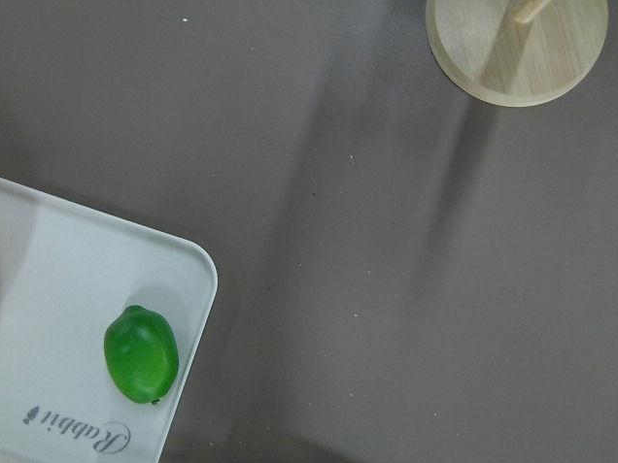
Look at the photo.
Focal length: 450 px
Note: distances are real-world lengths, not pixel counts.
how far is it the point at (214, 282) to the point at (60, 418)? 6.6 inches
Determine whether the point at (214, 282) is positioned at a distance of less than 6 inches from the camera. no
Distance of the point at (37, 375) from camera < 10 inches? no
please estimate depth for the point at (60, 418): 14.3 inches
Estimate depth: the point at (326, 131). 14.7 inches
